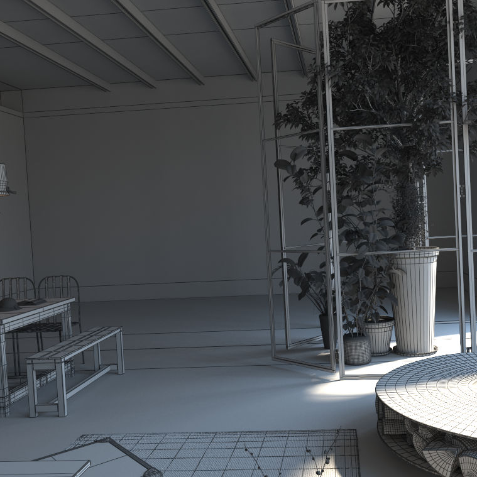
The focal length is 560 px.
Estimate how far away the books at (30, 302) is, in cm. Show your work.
Endpoints: (17, 304), (46, 300)
Actual size ≈ 27.5 cm
Apparent size = √((46 - 17)² + (304 - 300)²) = 29 px
Distance from the camera = focal length × actual size / apparent size = 560 × 27.5 / 29 = 531.0 cm
